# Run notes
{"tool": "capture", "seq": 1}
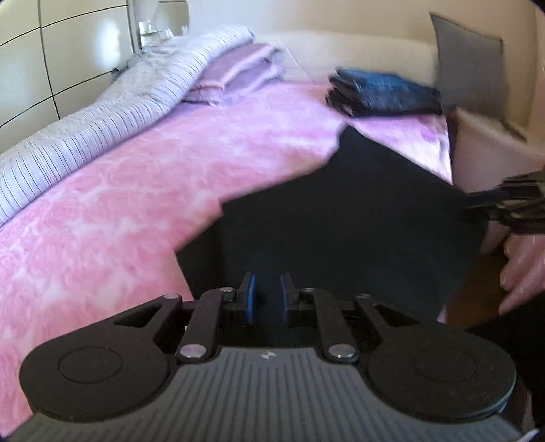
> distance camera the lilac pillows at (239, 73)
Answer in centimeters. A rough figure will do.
Around 94 cm.
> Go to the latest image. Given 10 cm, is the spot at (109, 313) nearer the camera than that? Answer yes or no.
no
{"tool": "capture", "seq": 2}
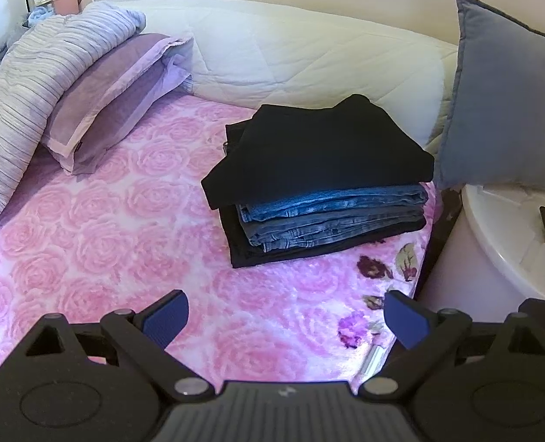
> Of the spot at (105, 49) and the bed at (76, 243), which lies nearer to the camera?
That would be the bed at (76, 243).
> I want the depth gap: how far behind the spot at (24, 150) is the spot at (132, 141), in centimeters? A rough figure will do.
Looks like 18 cm.
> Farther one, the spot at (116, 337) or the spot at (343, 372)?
I'd go with the spot at (343, 372).
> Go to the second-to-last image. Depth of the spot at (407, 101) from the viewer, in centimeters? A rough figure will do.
It's 62 cm away.
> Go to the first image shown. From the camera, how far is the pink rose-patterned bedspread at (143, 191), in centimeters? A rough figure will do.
45 cm.
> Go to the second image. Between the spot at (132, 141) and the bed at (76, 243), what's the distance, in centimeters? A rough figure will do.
Approximately 34 cm.
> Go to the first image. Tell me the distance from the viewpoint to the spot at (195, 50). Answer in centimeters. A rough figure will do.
I'd estimate 84 cm.
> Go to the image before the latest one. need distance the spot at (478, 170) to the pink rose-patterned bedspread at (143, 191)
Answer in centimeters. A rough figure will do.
About 106 cm, straight-line.
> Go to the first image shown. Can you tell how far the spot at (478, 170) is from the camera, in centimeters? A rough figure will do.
Somewhere near 67 cm.
